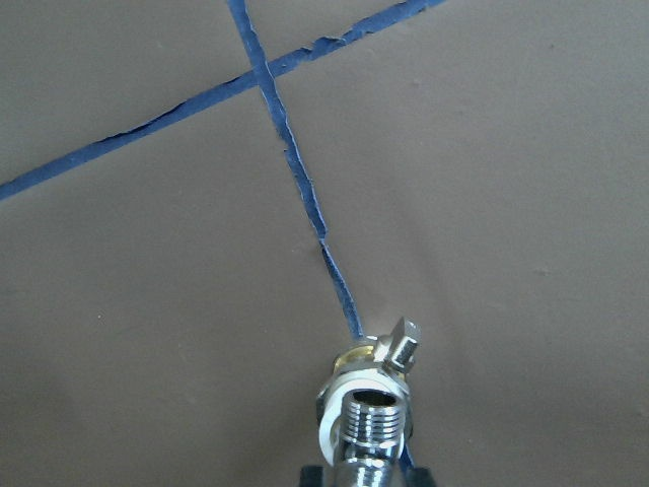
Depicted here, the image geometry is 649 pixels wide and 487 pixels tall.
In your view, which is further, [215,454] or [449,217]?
[215,454]

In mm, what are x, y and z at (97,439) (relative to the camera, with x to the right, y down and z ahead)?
(-149, 129, 305)

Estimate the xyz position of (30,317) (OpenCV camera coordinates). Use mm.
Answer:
(-195, 50, 310)

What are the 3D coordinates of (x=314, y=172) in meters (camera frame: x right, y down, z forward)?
(-0.006, -0.041, 0.277)

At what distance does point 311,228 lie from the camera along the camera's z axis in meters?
0.278

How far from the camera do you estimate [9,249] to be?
31.1 cm

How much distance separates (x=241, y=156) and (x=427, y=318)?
0.146 m

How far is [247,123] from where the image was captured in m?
0.282

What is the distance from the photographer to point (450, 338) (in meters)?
0.268

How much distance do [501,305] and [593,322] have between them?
0.049 m

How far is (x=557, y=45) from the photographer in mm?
254

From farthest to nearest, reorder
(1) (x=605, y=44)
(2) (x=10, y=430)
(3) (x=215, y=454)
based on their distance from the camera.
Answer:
(2) (x=10, y=430) → (3) (x=215, y=454) → (1) (x=605, y=44)

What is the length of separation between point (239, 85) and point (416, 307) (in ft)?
0.552

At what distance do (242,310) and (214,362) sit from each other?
3.8 cm

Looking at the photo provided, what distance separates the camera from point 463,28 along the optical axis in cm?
26.1

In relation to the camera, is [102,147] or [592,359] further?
[102,147]

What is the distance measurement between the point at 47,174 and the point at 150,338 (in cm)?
12.7

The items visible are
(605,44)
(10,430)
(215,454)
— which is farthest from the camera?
(10,430)

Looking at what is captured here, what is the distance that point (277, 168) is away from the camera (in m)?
0.280

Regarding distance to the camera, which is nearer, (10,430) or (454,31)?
(454,31)

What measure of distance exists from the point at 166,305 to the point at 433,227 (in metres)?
0.171

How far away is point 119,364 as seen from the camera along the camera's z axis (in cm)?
30.1

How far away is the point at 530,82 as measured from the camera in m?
0.256
